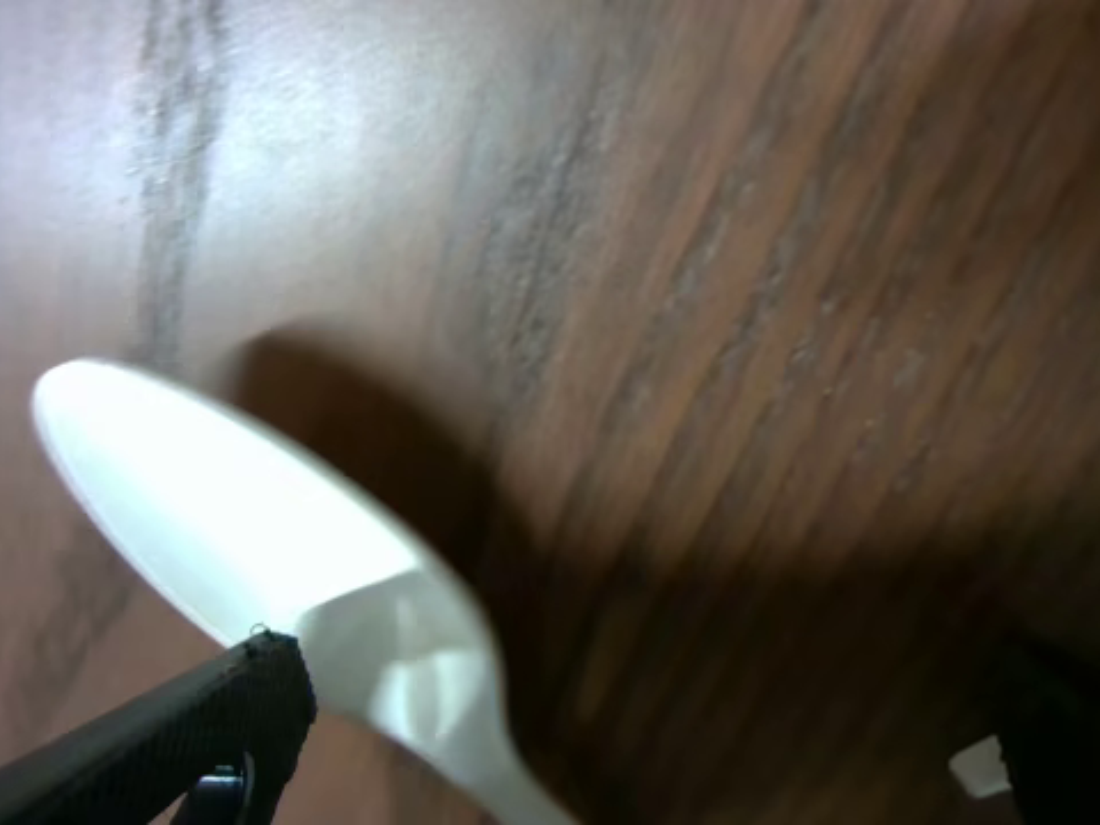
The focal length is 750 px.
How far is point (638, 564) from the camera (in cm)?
9.3
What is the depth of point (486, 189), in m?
0.079
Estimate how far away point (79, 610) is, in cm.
10.4
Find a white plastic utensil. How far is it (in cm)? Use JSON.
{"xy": [257, 539], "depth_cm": 8.7}
